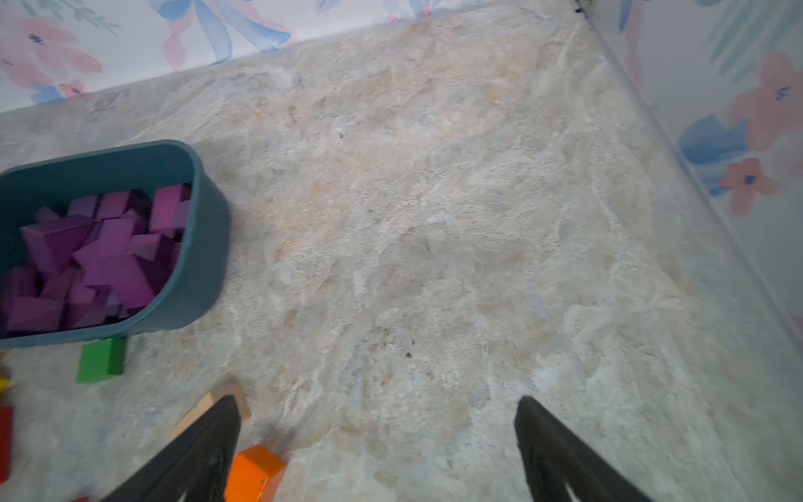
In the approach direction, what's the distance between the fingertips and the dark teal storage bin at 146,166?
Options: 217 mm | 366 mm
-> 217 mm
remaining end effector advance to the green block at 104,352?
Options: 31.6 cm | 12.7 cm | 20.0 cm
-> 12.7 cm
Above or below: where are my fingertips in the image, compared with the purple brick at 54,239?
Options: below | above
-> below
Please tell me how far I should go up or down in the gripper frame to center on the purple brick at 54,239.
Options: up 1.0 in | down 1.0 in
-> down 1.0 in
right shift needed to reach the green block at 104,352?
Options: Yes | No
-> No
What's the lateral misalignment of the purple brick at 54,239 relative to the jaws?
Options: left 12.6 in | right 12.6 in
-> left 12.6 in
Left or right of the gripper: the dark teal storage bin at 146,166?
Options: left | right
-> left
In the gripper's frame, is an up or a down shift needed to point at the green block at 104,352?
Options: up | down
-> down
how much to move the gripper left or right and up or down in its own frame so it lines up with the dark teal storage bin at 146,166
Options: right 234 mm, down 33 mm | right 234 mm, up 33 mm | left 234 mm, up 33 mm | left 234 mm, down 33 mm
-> left 234 mm, up 33 mm
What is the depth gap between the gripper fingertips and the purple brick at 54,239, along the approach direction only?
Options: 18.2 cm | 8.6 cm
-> 18.2 cm
